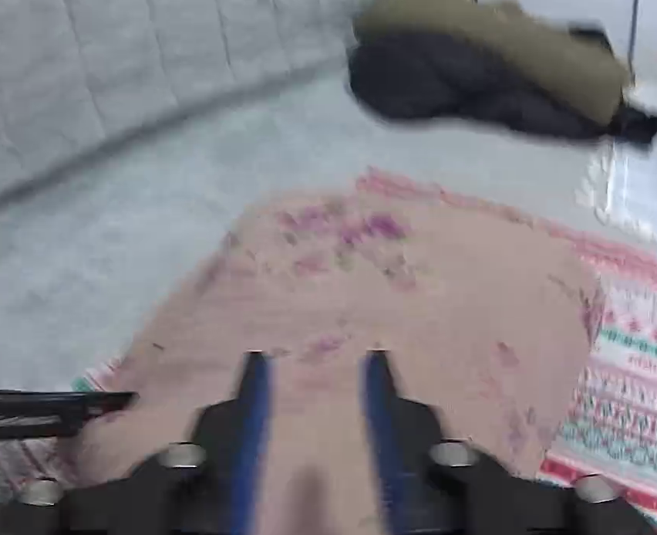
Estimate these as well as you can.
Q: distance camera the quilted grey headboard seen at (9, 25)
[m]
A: 0.481 m
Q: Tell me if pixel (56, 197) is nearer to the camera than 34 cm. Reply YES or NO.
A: NO
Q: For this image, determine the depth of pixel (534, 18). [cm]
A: 79.6 cm
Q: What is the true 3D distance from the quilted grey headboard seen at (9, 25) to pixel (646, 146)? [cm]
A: 104.7 cm
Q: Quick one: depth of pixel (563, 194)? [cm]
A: 60.5 cm
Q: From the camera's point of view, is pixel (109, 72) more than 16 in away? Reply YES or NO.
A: YES
